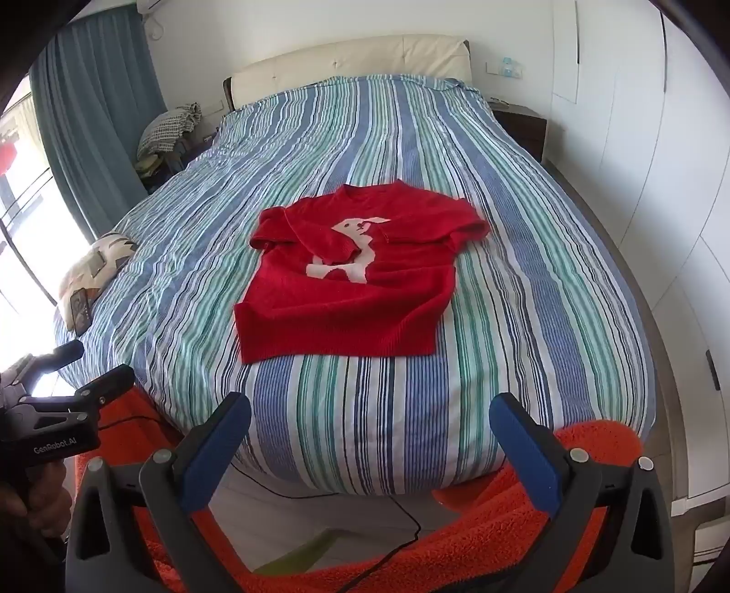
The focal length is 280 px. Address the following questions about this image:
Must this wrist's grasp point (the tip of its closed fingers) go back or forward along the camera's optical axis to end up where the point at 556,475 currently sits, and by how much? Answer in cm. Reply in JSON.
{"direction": "back", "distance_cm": 7.0}

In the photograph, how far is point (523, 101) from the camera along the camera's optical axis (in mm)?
1336

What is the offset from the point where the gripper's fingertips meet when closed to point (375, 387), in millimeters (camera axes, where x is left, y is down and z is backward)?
(-8, 54, -213)

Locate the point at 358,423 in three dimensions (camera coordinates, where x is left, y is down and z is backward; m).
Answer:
(0.012, 0.133, -0.328)

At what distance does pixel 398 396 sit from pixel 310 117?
5.052 ft

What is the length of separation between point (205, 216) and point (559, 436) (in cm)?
96.1

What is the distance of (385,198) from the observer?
0.580 meters

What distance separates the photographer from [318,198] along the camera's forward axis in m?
0.627

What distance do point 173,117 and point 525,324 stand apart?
2.691 metres

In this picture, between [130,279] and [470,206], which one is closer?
[470,206]

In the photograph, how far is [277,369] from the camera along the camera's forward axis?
0.372 meters

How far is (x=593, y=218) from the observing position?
115.6 centimetres

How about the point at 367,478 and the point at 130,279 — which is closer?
the point at 367,478

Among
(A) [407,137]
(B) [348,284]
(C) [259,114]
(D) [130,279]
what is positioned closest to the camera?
(B) [348,284]

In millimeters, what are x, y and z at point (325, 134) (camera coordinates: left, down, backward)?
(194, -826, -1087)

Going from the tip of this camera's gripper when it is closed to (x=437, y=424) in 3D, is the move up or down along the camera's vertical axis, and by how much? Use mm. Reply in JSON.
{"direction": "down", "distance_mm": 96}

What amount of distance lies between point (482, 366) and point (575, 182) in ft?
5.808

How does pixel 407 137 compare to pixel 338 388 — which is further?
pixel 407 137

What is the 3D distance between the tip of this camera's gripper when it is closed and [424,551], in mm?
211

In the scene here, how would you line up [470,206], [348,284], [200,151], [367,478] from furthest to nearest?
1. [200,151]
2. [470,206]
3. [348,284]
4. [367,478]

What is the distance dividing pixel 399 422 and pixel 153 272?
2.368 feet

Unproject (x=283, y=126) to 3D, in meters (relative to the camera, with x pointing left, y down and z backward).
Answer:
(0.475, -1.056, -1.264)

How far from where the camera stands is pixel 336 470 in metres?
0.342

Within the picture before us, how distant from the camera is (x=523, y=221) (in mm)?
488

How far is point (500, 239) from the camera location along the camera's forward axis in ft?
1.557

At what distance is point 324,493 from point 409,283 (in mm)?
613

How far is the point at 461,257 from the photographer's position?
0.464 meters
